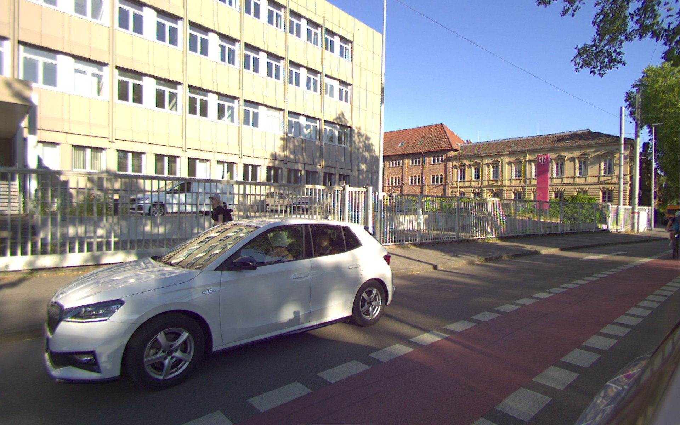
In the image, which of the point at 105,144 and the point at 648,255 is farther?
the point at 105,144

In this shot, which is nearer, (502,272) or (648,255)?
(502,272)

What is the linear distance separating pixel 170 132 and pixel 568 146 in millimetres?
50203

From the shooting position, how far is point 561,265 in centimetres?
985

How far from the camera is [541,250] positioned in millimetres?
13507

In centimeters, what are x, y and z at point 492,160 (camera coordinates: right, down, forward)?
(2508, -742, 5618)

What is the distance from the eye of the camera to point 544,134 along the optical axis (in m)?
55.1

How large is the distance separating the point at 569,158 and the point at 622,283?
50.1 meters

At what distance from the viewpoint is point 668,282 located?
293 inches

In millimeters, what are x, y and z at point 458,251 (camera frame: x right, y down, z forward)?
(4233, 1412, 12093)

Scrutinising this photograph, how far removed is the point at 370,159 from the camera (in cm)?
4190

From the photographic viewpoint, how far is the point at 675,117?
1660 inches

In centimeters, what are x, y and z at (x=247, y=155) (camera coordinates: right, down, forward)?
(-754, -432, 2997)

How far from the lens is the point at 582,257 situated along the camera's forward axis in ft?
38.7

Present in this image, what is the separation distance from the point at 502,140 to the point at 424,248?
180 ft

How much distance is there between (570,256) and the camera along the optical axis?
12.0m

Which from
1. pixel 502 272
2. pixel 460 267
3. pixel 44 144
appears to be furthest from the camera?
pixel 44 144

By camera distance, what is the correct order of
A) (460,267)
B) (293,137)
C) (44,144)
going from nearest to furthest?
(460,267) → (44,144) → (293,137)

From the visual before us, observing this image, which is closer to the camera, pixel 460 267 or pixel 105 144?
pixel 460 267

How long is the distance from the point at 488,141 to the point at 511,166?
8.40m

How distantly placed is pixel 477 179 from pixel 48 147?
180 ft

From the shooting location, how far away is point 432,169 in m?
63.8

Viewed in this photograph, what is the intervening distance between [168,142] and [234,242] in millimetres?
24710
